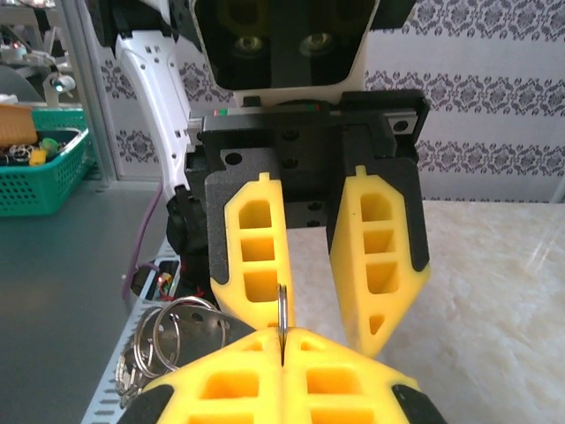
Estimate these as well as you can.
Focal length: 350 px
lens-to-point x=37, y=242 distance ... 54.2 cm
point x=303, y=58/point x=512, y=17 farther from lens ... Point x=512, y=17
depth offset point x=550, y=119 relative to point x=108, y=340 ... 31.1 cm
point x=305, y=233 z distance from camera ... 60.1 cm
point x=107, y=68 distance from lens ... 63.1 cm
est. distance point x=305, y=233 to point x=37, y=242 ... 43.0 cm
